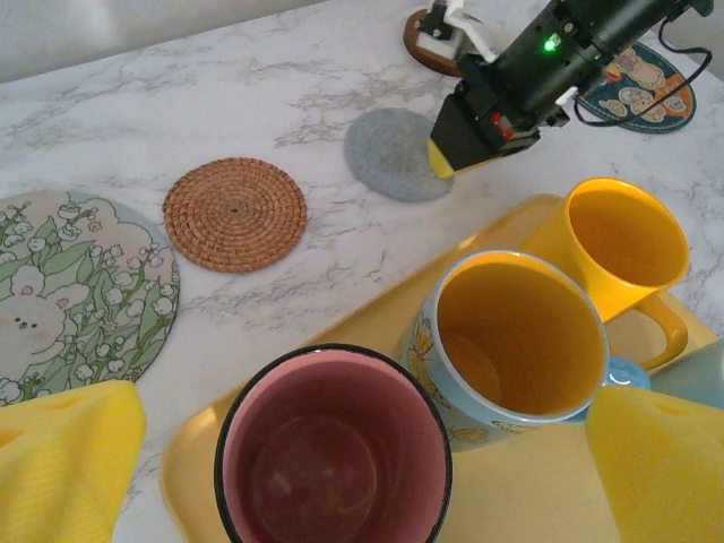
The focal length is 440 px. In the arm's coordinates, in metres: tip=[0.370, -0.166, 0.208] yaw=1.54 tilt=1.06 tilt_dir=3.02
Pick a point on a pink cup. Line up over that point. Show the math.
Pink cup: at (334, 453)
Where the gripper would land: (312, 484)
Offset right in the image ≈ 0.011 m
Offset up in the image ≈ 0.017 m
Image right, in the arm's axes = (cos(yaw), sin(yaw)) = (cos(1.54), sin(1.54)) = (0.031, 1.000)
Image up, in the arm's axes = (-sin(yaw), cos(yaw)) = (-1.000, 0.031)
Move = offset right × image right + offset up × image up = 0.011 × (0.031, 1.000) + 0.017 × (-1.000, 0.031) = (-0.017, 0.012) m
New position = tip + move = (0.370, -0.166) + (-0.017, 0.012) = (0.353, -0.154) m
Distance to move = √((-0.017)² + 0.012²) = 0.021 m
Lined up already (within 0.02 m)? 0.021 ≥ 0.02, so no
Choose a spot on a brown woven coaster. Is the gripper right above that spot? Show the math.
Brown woven coaster: at (234, 213)
Where the gripper would land: (312, 484)
Offset right in the image ≈ -0.074 m
Offset up in the image ≈ 0.188 m
Image right, in the arm's axes = (cos(yaw), sin(yaw)) = (cos(1.54), sin(1.54)) = (0.031, 1.000)
Image up, in the arm's axes = (-sin(yaw), cos(yaw)) = (-1.000, 0.031)
Move = offset right × image right + offset up × image up = -0.074 × (0.031, 1.000) + 0.188 × (-1.000, 0.031) = (-0.190, -0.068) m
New position = tip + move = (0.370, -0.166) + (-0.190, -0.068) = (0.180, -0.234) m
Distance to move = √((-0.190)² + (-0.068)²) = 0.202 m
Lined up (within 0.02 m)? 0.202 ≥ 0.02, so no
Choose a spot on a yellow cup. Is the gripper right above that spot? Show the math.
Yellow cup: at (628, 243)
Where the gripper would land: (312, 484)
Offset right in the image ≈ 0.200 m
Offset up in the image ≈ 0.149 m
Image right, in the arm's axes = (cos(yaw), sin(yaw)) = (cos(1.54), sin(1.54)) = (0.031, 1.000)
Image up, in the arm's axes = (-sin(yaw), cos(yaw)) = (-1.000, 0.031)
Move = offset right × image right + offset up × image up = 0.200 × (0.031, 1.000) + 0.149 × (-1.000, 0.031) = (-0.143, 0.205) m
New position = tip + move = (0.370, -0.166) + (-0.143, 0.205) = (0.227, 0.039) m
Distance to move = √((-0.143)² + 0.205²) = 0.250 m
Lined up (within 0.02 m)? 0.250 ≥ 0.02, so no
